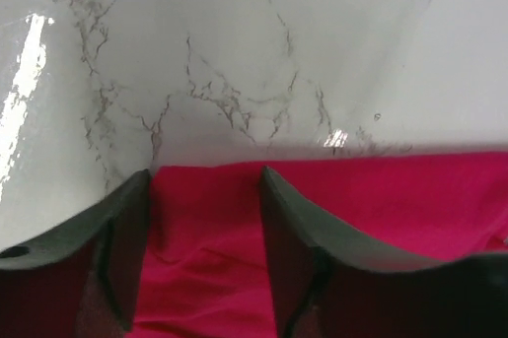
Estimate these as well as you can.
Need the left-right offset of the brighter red cloth t-shirt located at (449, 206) wrt the fingertips.
It's 11.5 cm to the right.
Forward distance along the tool axis, fingertips to the brighter red cloth t-shirt?
Approximately 0.6 cm.
